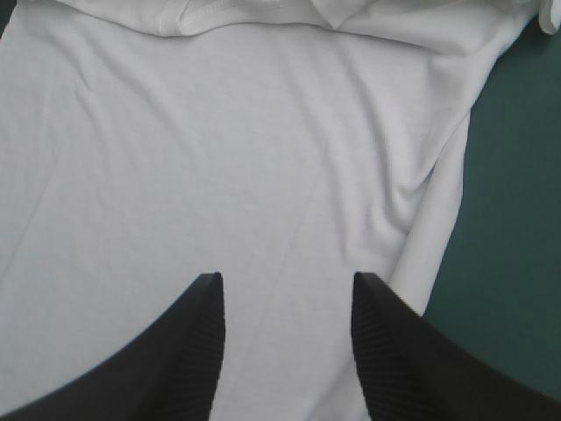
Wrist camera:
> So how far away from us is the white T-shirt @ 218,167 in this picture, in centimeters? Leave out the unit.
38
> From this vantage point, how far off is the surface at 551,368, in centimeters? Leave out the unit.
29
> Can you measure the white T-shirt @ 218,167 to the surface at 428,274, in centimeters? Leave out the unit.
19
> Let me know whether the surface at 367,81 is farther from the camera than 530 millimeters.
Nope.
